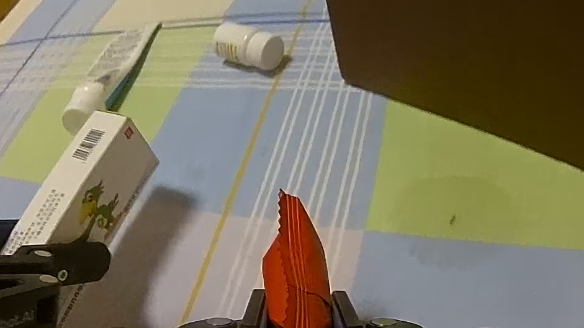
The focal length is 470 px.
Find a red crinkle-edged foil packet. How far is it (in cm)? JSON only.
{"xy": [297, 289], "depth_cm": 12.0}
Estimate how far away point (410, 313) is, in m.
0.20
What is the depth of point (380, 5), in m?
0.22
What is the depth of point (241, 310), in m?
0.22
